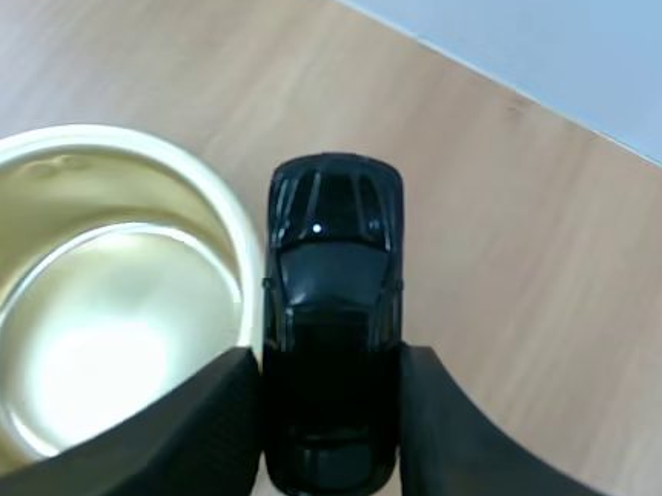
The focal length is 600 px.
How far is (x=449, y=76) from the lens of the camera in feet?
1.113

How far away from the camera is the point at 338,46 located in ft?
1.151

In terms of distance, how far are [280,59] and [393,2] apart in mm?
75

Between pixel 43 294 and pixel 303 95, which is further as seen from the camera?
pixel 303 95

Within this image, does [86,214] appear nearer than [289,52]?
Yes

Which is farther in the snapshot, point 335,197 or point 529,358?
point 529,358

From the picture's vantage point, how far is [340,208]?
11.4 centimetres

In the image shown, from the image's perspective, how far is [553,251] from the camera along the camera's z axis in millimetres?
304

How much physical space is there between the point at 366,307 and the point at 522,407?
20.4 centimetres

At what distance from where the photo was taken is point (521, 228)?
1.015ft

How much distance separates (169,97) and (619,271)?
0.267 metres

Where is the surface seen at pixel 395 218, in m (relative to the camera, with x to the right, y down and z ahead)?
(0.013, -0.006, 0.115)

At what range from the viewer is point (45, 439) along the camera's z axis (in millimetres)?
293

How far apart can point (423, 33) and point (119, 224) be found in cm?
20.0

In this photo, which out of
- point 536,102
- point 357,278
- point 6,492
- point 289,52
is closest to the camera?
point 6,492

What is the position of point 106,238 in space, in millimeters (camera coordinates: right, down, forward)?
(-112, -5, 315)

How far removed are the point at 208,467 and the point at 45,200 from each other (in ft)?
0.749

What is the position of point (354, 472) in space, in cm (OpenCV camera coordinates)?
(0.5, 4.2, 11.5)

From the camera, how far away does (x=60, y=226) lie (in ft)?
0.999

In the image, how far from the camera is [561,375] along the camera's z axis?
0.286 metres

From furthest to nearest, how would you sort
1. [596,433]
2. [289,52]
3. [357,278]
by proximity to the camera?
[289,52]
[596,433]
[357,278]

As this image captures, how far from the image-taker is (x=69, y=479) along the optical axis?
0.228 feet

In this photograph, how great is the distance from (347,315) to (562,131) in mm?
260
